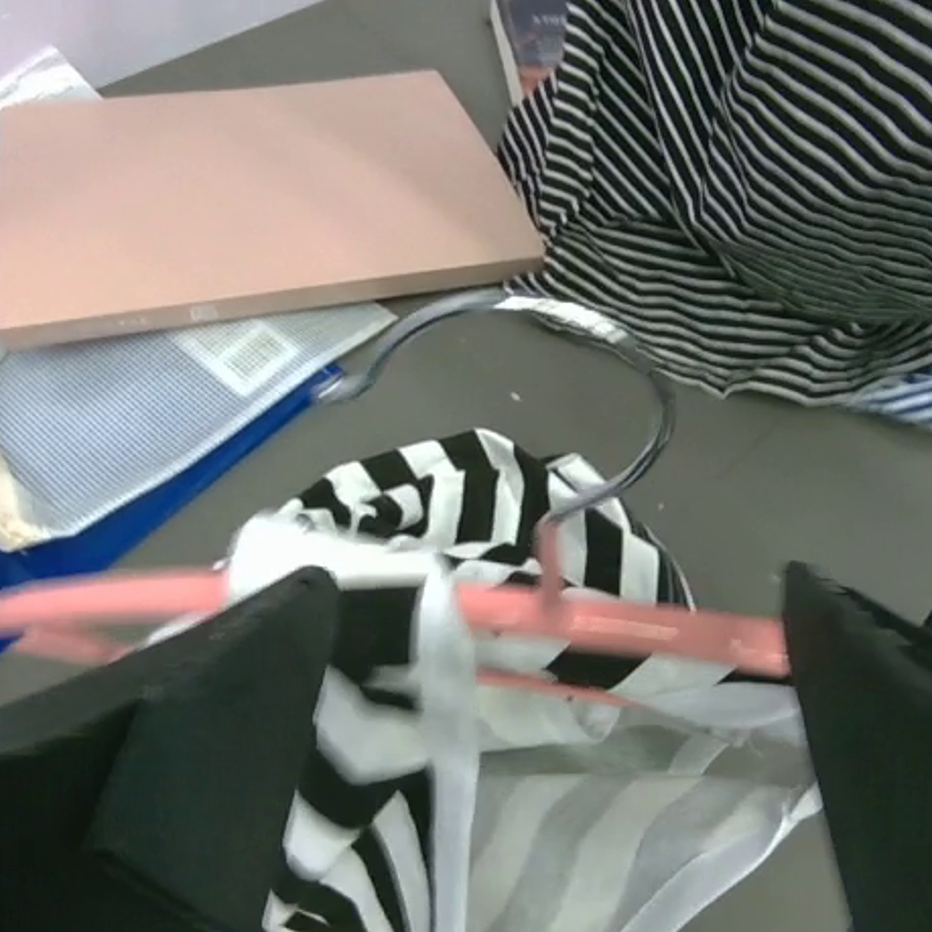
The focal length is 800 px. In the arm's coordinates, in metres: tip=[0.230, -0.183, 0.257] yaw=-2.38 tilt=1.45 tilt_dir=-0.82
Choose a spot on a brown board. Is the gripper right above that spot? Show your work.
Brown board: at (234, 197)
Going straight down, the gripper lands at: (544, 637)
Gap right in the picture ≈ -0.185 m
Gap up in the picture ≈ 0.346 m
Picture right, in the arm's axes = (cos(yaw), sin(yaw)) = (cos(-2.38), sin(-2.38)) = (-0.724, -0.690)
Picture up, in the arm's axes = (-sin(yaw), cos(yaw)) = (0.690, -0.724)
Move = gap right * picture right + gap up * picture up = -0.185 * (-0.724, -0.690) + 0.346 * (0.690, -0.724) = (0.373, -0.123) m
Target = tip + move = (0.230, -0.183) + (0.373, -0.123) = (0.603, -0.306) m
Distance to move = sqrt(0.373^2 + (-0.123)^2) = 0.393 m
Lined up (within 0.02 m)? 0.393 >= 0.02, so no
